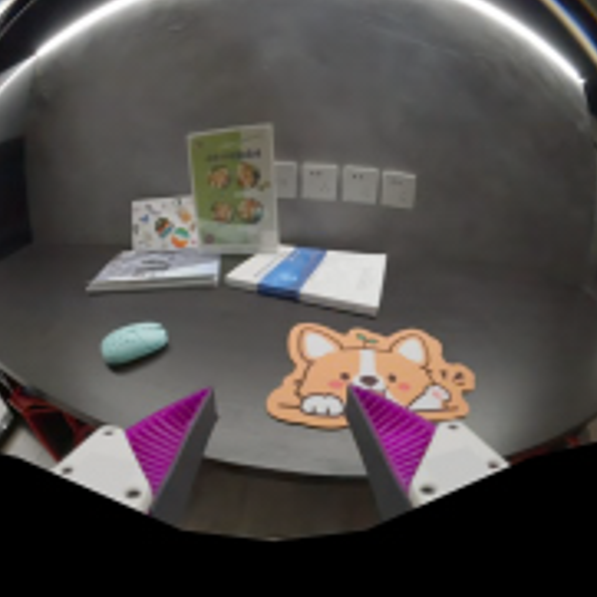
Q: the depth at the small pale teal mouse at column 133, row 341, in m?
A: 0.345 m.
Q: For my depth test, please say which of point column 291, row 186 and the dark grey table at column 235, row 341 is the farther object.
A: Point column 291, row 186.
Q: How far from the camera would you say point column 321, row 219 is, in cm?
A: 73.0 cm.
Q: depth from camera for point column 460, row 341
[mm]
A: 429 mm.
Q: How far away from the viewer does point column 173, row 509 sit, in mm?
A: 72 mm.
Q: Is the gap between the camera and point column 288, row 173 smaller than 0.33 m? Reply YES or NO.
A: NO.
